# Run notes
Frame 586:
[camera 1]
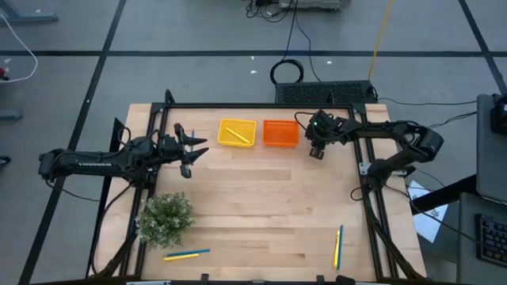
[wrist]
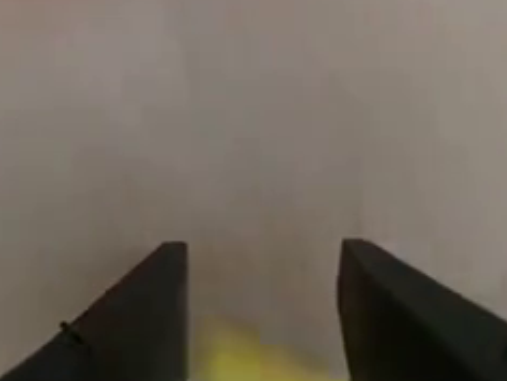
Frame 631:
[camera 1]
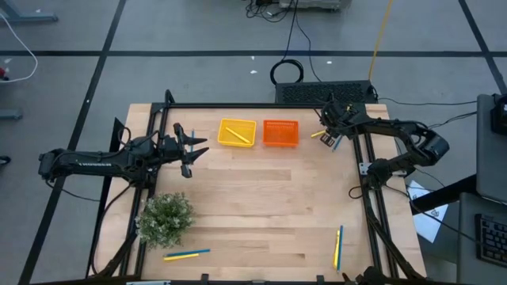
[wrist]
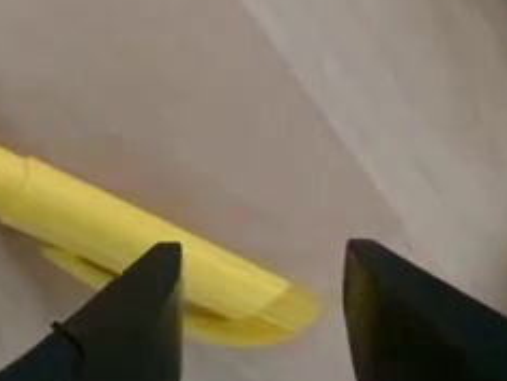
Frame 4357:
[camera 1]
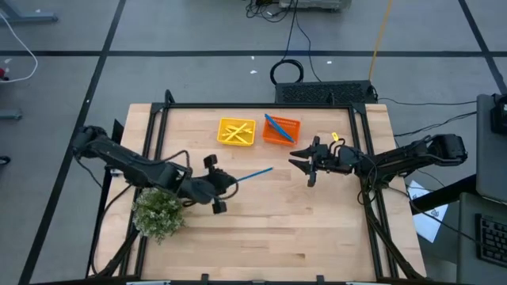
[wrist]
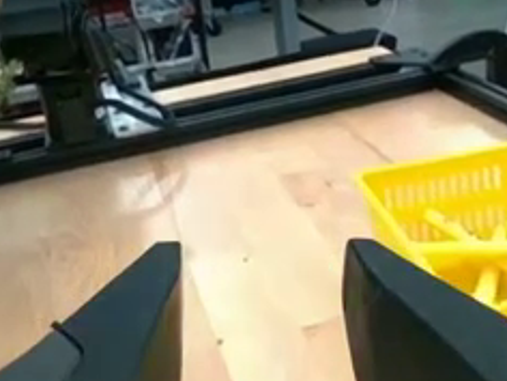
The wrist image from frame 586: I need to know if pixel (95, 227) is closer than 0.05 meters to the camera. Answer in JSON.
{"answer": false}
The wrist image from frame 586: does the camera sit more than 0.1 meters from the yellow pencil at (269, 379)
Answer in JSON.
{"answer": true}
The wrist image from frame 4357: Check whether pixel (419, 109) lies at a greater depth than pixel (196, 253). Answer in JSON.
{"answer": true}
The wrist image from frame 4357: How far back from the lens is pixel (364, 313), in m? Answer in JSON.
{"answer_m": 0.096}
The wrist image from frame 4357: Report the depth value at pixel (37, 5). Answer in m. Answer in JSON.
{"answer_m": 0.569}
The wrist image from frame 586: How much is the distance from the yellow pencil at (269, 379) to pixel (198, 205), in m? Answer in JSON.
{"answer_m": 0.034}
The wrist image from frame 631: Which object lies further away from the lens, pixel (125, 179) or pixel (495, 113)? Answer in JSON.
{"answer": "pixel (495, 113)"}
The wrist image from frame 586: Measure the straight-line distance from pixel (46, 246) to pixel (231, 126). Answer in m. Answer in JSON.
{"answer_m": 0.038}
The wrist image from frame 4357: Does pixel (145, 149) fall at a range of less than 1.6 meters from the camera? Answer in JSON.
{"answer": true}
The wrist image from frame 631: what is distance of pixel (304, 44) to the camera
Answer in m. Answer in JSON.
{"answer_m": 0.146}
